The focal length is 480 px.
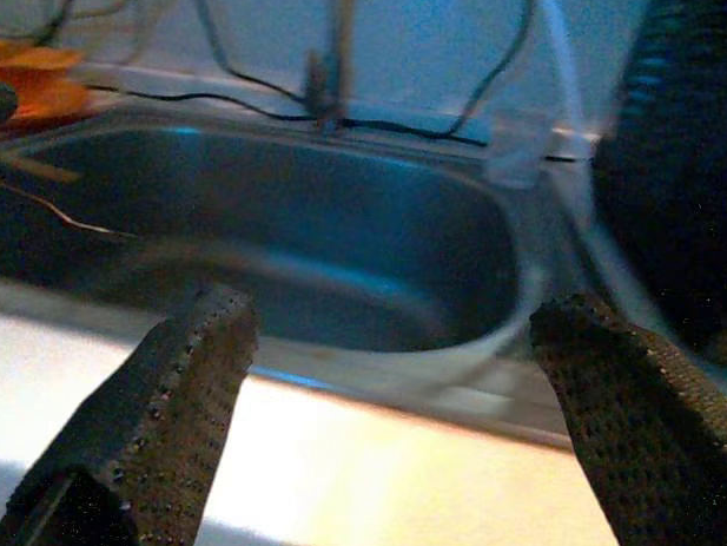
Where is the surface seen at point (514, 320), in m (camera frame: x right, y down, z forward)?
(0.091, 0.028, 0.286)

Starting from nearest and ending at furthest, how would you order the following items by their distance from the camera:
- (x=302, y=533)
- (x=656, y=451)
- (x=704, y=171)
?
(x=656, y=451), (x=302, y=533), (x=704, y=171)

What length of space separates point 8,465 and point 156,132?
459 millimetres

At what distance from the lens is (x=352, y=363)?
229mm

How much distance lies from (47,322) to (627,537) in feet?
0.833

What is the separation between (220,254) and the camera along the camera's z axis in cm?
60.8

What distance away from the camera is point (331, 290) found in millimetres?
585

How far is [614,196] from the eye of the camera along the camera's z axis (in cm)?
39.5

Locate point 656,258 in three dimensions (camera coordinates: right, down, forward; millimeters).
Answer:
(193, -9, 309)

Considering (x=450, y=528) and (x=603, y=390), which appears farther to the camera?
(x=450, y=528)

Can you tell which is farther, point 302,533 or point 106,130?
point 106,130

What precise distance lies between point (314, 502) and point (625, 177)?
350 millimetres

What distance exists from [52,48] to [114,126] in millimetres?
143

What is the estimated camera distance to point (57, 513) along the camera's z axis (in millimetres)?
50

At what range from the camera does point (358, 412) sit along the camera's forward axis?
0.686 ft

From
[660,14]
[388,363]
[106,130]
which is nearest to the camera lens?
[388,363]

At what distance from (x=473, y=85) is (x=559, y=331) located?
537mm

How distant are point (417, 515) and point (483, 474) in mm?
33

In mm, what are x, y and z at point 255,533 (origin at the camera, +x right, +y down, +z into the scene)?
(-37, 88, 161)

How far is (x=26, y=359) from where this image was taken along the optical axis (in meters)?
0.212

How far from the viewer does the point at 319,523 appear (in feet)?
0.542

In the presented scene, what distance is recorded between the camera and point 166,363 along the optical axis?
6.7cm
